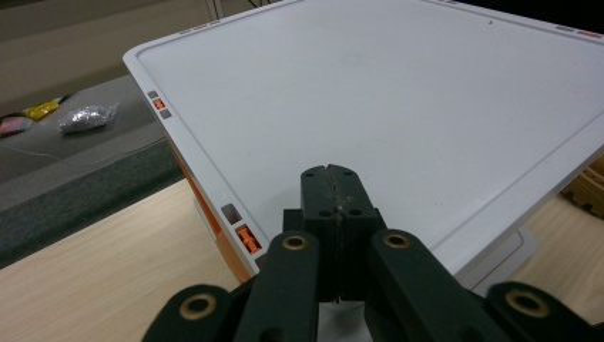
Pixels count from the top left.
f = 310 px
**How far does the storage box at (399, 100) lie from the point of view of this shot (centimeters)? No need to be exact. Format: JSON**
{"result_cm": 16}

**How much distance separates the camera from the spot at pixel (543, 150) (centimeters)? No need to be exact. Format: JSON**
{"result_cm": 12}

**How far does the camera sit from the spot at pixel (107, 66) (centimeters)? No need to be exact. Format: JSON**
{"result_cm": 125}

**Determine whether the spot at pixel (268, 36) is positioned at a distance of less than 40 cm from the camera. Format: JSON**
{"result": true}

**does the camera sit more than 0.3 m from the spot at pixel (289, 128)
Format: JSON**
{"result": false}

